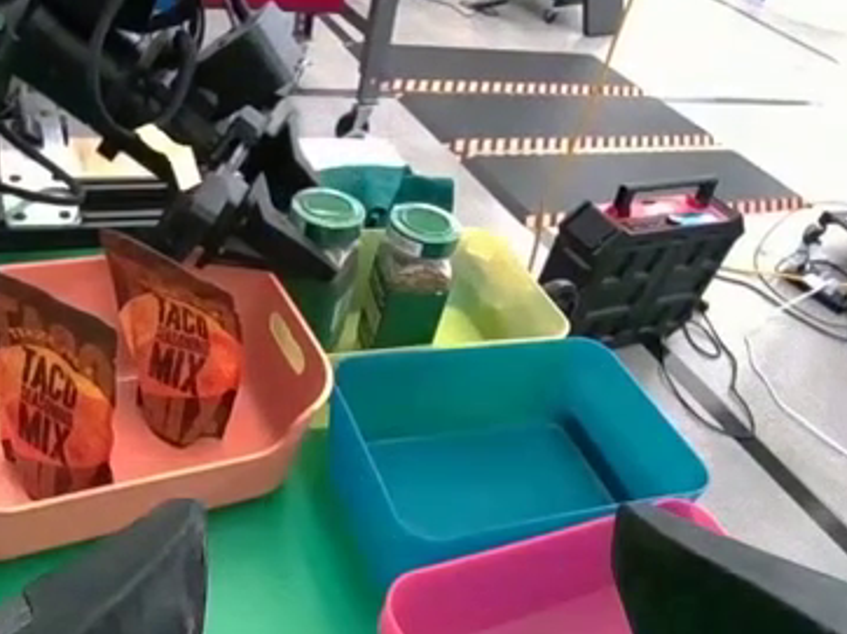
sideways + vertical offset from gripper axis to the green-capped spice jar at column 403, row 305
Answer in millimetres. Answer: Right: 22 millimeters, then down: 58 millimeters.
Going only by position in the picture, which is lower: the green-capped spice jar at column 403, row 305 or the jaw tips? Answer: The jaw tips.
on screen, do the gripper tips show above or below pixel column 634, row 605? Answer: Above.
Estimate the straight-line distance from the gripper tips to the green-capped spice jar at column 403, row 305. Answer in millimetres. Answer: Roughly 385 millimeters.
